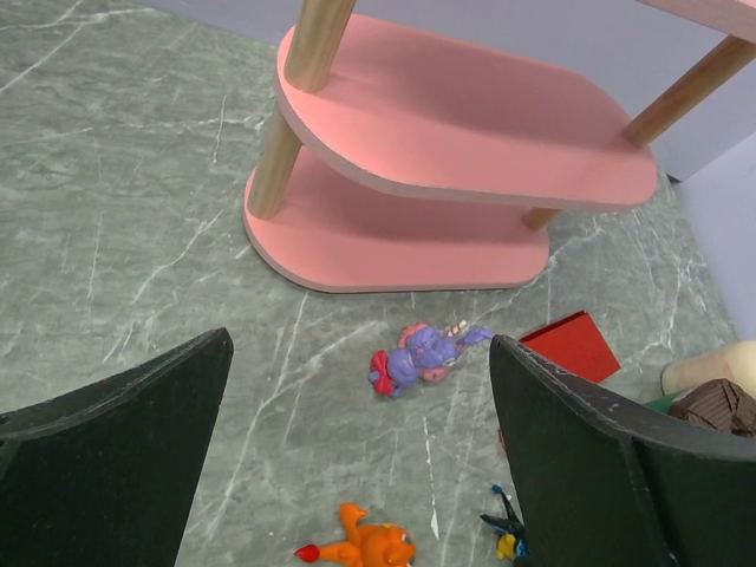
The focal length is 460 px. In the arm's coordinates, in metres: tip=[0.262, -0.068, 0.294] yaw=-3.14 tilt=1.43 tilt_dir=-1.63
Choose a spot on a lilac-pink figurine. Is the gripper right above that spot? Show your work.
Lilac-pink figurine: pixel (427, 353)
Spot straight below the gripper: (231, 470)
Gap right in the picture ≈ 0.144 m
Gap up in the picture ≈ 0.100 m
Picture right, in the arm's axes = (cos(yaw), sin(yaw)) = (cos(-3.14), sin(-3.14)) = (-1.000, -0.002)
Picture up, in the arm's axes = (-sin(yaw), cos(yaw)) = (0.002, -1.000)
Move = gap right × picture right + gap up × picture up = 0.144 × (-1.000, -0.002) + 0.100 × (0.002, -1.000) = (-0.144, -0.100) m
New position = tip + move = (0.262, -0.068) + (-0.144, -0.100) = (0.118, -0.168) m
Length of the move = √((-0.144)² + (-0.100)²) = 0.175 m
Lined up (within 0.02 m)? 0.175 ≥ 0.02, so no
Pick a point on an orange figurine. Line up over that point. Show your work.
Orange figurine: pixel (371, 546)
Spot straight below the gripper: (231, 470)
Gap right in the picture ≈ 0.107 m
Gap up in the picture ≈ -0.053 m
Picture right, in the arm's axes = (cos(yaw), sin(yaw)) = (cos(-3.14), sin(-3.14)) = (-1.000, -0.002)
Picture up, in the arm's axes = (-sin(yaw), cos(yaw)) = (0.002, -1.000)
Move = gap right × picture right + gap up × picture up = 0.107 × (-1.000, -0.002) + (-0.053) × (0.002, -1.000) = (-0.107, 0.053) m
New position = tip + move = (0.262, -0.068) + (-0.107, 0.053) = (0.155, -0.015) m
Length of the move = √((-0.107)² + 0.053²) = 0.119 m
Lined up already (within 0.02 m)? 0.119 ≥ 0.02, so no
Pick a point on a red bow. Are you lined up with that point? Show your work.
Red bow: pixel (379, 363)
Spot straight below the gripper: (231, 470)
Gap right in the picture ≈ 0.120 m
Gap up in the picture ≈ 0.104 m
Picture right, in the arm's axes = (cos(yaw), sin(yaw)) = (cos(-3.14), sin(-3.14)) = (-1.000, -0.002)
Picture up, in the arm's axes = (-sin(yaw), cos(yaw)) = (0.002, -1.000)
Move = gap right × picture right + gap up × picture up = 0.120 × (-1.000, -0.002) + 0.104 × (0.002, -1.000) = (-0.120, -0.104) m
New position = tip + move = (0.262, -0.068) + (-0.120, -0.104) = (0.142, -0.172) m
Length of the move = √((-0.120)² + (-0.104)²) = 0.159 m
Lined up (within 0.02 m)? 0.159 ≥ 0.02, so no
